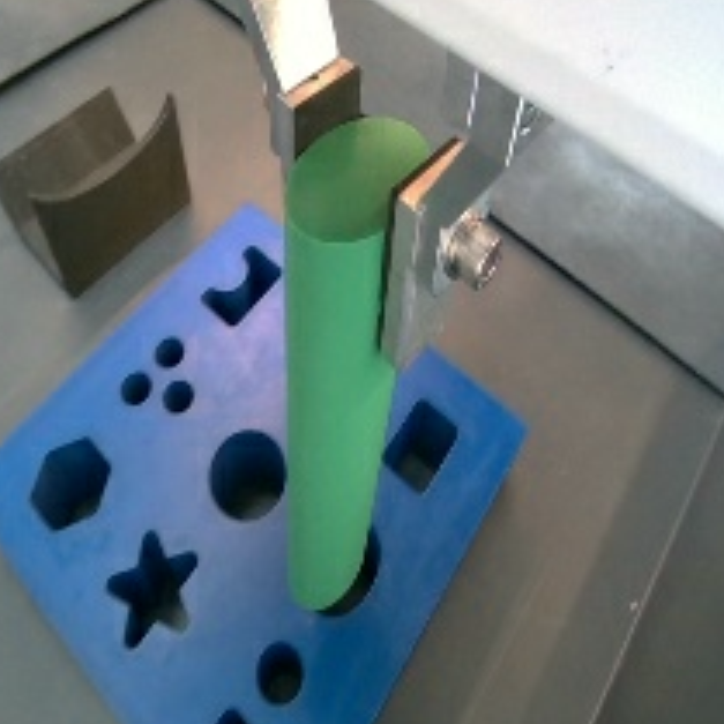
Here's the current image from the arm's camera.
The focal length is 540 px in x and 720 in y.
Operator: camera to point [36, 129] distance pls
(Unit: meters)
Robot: 0.498 m or so.
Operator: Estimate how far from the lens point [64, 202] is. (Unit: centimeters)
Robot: Roughly 36.6 cm from the viewpoint.
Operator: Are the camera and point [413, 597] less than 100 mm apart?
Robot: No.
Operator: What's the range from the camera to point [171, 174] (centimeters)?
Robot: Approximately 43.7 cm.
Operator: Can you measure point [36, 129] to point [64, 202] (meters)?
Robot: Straight line: 0.185 m.
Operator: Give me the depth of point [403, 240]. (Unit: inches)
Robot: Its depth is about 4.5 in.
